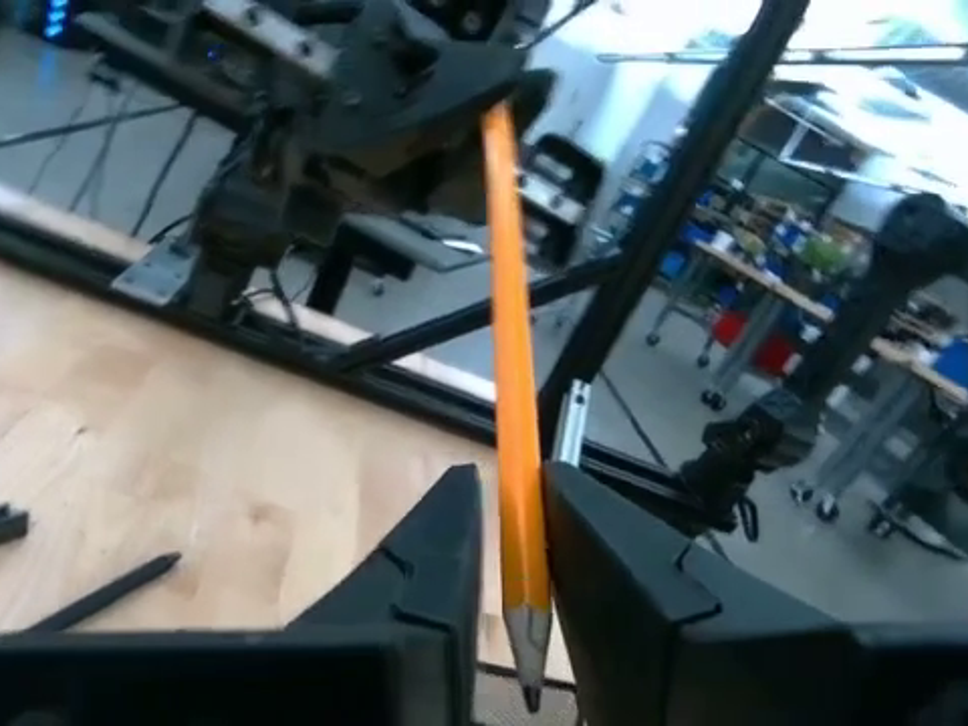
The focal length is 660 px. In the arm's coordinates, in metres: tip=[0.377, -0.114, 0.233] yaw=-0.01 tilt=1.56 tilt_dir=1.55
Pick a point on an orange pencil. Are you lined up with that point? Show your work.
Orange pencil: at (509, 406)
Spot straight below the gripper: (503, 483)
Error right in the image ≈ -0.004 m
Error up in the image ≈ 0.008 m
Image right, in the arm's axes = (cos(yaw), sin(yaw)) = (cos(-0.01), sin(-0.01)) = (1.000, -0.010)
Image up, in the arm's axes = (-sin(yaw), cos(yaw)) = (0.010, 1.000)
Move = error right * image right + error up * image up = -0.004 * (1.000, -0.010) + 0.008 * (0.010, 1.000) = (-0.004, 0.008) m
New position = tip + move = (0.377, -0.114) + (-0.004, 0.008) = (0.373, -0.106) m
Length of the move = sqrt((-0.004)^2 + 0.008^2) = 0.009 m
Lined up (within 0.02 m)? 0.009 < 0.02, so yes
